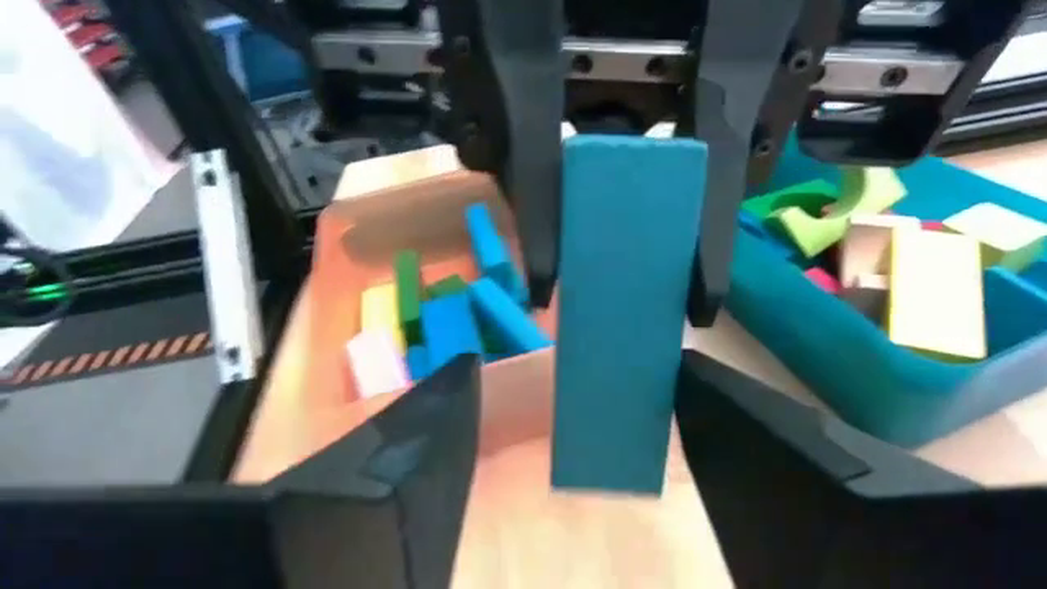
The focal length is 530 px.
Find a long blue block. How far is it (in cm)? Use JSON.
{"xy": [617, 311], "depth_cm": 10.0}
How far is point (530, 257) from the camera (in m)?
0.109
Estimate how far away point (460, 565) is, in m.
0.227
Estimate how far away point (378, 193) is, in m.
0.354
